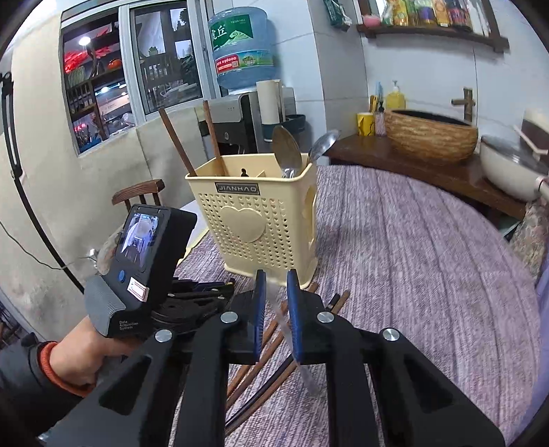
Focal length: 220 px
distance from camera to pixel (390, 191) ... 16.7in
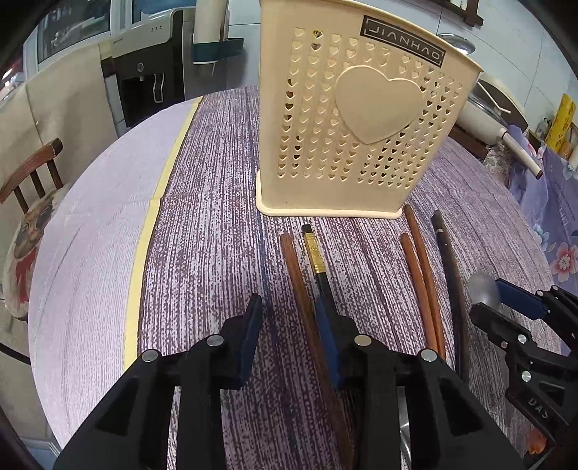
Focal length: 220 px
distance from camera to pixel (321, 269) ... 5.5in
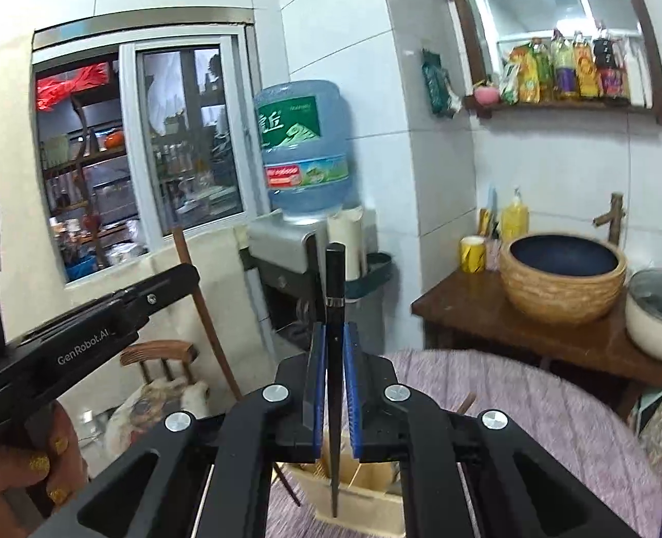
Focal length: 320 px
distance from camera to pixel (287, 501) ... 14.8in
